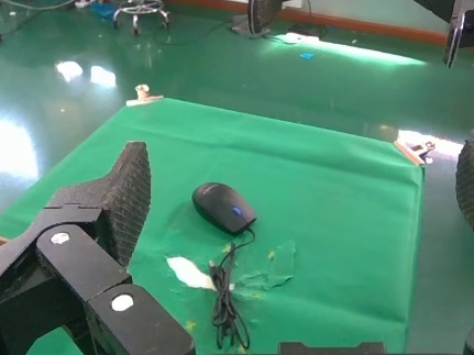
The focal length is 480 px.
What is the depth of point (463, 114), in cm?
221.9
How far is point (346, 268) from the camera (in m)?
0.628
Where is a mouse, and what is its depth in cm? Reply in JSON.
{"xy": [224, 207], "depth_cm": 67.9}
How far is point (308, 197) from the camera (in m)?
0.736
